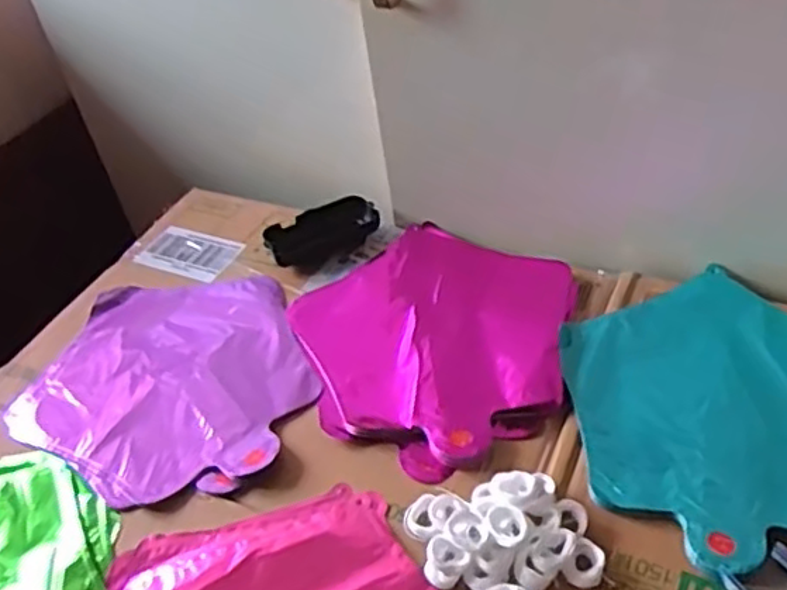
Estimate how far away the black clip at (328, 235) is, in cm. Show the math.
Opposite edges: (272, 257), (379, 212)
True span: about 11.1 cm
Apparent span = sqrt((379 - 272)^2 + (257 - 212)^2) = 116 px
Focal length: about 790 px
Depth = focal length * true span / apparent span = 790 * 11.1 / 116 = 75.6 cm
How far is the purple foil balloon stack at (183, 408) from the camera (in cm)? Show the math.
Opposite edges: (11, 402), (316, 402)
True span: about 24.8 cm
Apparent span = 316 - 11 = 305 px
Depth = focal length * true span / apparent span = 790 * 24.8 / 305 = 64.2 cm
